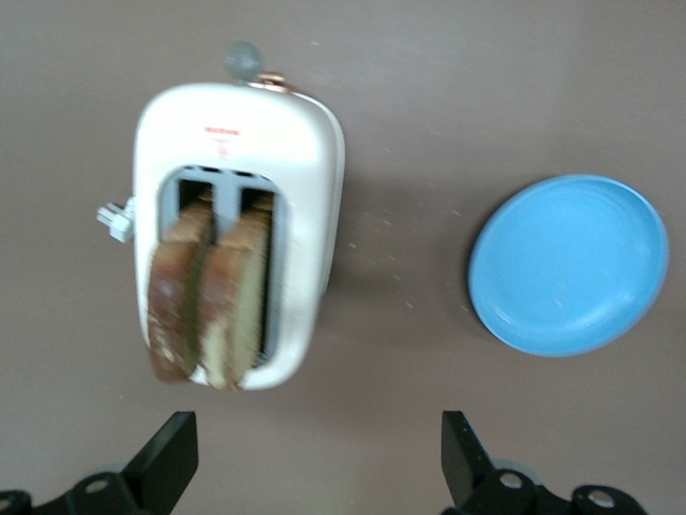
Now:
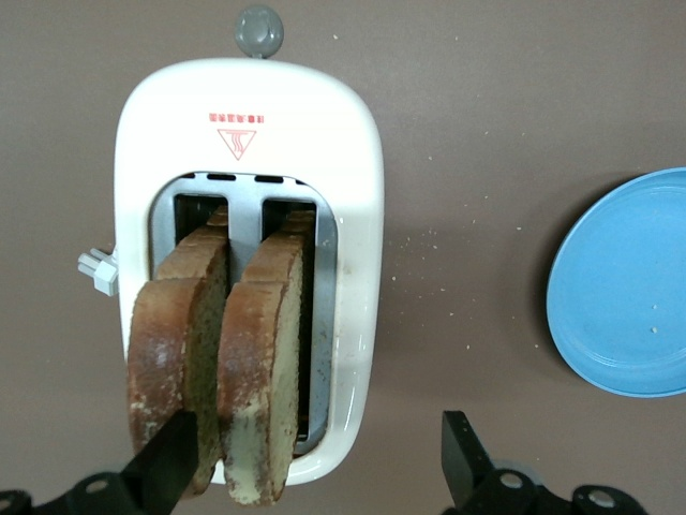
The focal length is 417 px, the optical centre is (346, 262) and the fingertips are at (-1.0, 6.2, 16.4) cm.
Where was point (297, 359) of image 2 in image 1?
[259, 301]
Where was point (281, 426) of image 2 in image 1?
[243, 342]
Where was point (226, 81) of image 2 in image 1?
[217, 103]
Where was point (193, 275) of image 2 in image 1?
[189, 239]
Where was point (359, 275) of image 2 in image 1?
[306, 245]
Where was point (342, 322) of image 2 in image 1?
[292, 277]
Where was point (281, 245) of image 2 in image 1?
[250, 221]
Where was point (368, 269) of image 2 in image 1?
[313, 242]
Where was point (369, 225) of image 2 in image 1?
[314, 210]
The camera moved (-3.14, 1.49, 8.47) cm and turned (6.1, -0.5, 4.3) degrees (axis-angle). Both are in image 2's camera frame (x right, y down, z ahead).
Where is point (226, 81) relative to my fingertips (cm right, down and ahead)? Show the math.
Same point in image 1: (217, 103)
Lens distortion: small
Corrected for the turn = (217, 103) rotated by (-6.1, 0.5, -4.3) degrees = (216, 162)
Shift in y = 162 − 81 = 81 px
Pixels from centre = 162 − 262 = -100 px
Depth = (focal length × move down − pixels from centre × move ahead) / shift = (417 × 1.49 − (-100) × 8.47) / 81 = (621.33 − (-847)) / 81 = 1468.33 / 81 = 18.1 cm
Right of the camera = (x − centre x) × depth / focal length = (226 − 346) × 18.1 / 417 = -5.2 cm
Down from the camera = (y − centre y) × depth / focal length = (81 − 262) × 18.1 / 417 = -7.9 cm
From the fingertips = (right, down, depth) − fingertips = (-5.2, -7.9, 18.1) − (-1.0, 6.2, 16.4) = (-4.2, -14.1, 1.7) cm
If I closed now, would that point be between the fingertips? no
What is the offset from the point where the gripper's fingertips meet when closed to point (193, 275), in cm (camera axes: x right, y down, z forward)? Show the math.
Same point in image 1: (189, 239)
Lens distortion: small
Corrected for the turn = (189, 239) rotated by (-6.1, 0.5, -4.3) degrees = (193, 295)
Shift in y = 295 − 275 = 20 px
Pixels from centre = 295 − 262 = 33 px
Depth = (focal length × move down − pixels from centre × move ahead) / shift = (417 × 1.49 − 33 × 8.47) / 20 = (621.33 − 279.51) / 20 = 341.82 / 20 = 17.1 cm
Right of the camera = (x − centre x) × depth / focal length = (193 − 346) × 17.1 / 417 = -6.3 cm
Down from the camera = (y − centre y) × depth / focal length = (275 − 262) × 17.1 / 417 = 0.5 cm
From the fingertips = (right, down, depth) − fingertips = (-6.3, 0.5, 17.1) − (-1.0, 6.2, 16.4) = (-5.3, -5.7, 0.7) cm
If I closed now, would that point be between the fingertips? no
